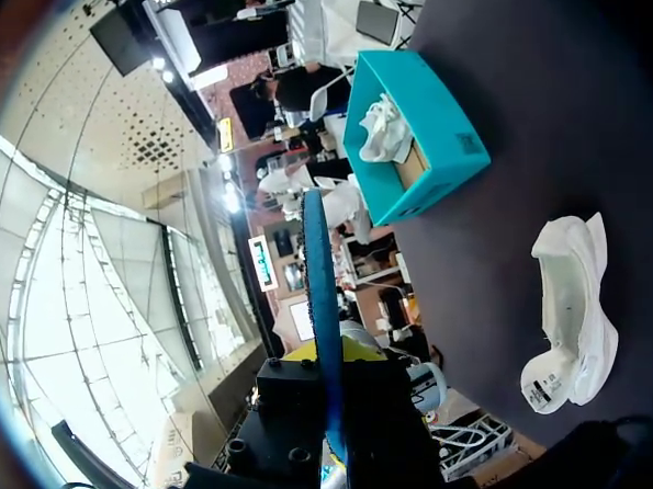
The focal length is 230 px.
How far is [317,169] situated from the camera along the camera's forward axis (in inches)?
102.11

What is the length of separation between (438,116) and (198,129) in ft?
22.274

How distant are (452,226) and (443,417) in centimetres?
92.4

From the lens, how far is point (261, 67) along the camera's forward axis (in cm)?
492.6

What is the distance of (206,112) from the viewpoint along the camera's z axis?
209.99 inches

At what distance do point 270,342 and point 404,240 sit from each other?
24.151 feet

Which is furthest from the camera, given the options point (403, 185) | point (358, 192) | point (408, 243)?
point (358, 192)

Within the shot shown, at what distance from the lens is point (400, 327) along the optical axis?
8.054 ft

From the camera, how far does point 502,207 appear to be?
1.041 feet

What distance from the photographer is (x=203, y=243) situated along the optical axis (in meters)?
5.899

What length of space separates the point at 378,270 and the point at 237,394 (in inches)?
212.32

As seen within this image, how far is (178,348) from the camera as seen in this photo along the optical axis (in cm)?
436.2

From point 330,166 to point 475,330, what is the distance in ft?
8.065

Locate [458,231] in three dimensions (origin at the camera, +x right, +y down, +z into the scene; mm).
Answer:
(306, -32, 476)

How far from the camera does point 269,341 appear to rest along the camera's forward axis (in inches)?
276.99

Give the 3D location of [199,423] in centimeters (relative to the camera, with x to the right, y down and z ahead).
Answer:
(-285.3, 388.0, 332.8)

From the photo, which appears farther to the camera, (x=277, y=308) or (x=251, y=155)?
(x=277, y=308)

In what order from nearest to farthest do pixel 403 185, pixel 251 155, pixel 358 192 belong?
pixel 403 185 < pixel 358 192 < pixel 251 155

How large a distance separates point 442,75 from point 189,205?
6.604 meters

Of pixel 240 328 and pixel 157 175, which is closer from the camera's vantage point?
pixel 157 175

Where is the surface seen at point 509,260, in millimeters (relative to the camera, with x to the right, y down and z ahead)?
(336, 26, 327)

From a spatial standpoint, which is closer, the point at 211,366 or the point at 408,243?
the point at 408,243

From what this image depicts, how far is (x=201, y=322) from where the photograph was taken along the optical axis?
17.783 ft
